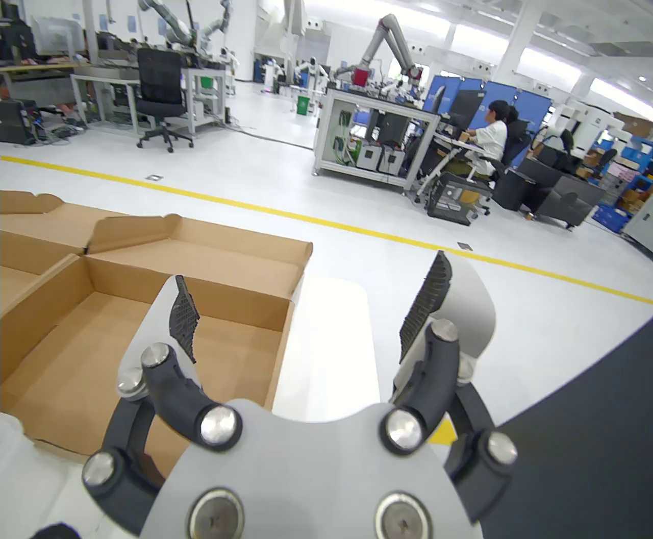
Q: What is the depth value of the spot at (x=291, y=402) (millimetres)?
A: Roughly 297 millimetres.
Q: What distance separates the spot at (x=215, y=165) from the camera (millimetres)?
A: Somewhere near 2923 millimetres.
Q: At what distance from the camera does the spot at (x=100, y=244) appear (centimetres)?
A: 37 centimetres.
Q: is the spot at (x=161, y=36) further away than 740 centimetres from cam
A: nope
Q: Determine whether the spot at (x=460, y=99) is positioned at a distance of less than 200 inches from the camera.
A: yep
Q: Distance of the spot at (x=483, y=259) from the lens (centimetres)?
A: About 215 centimetres from the camera.
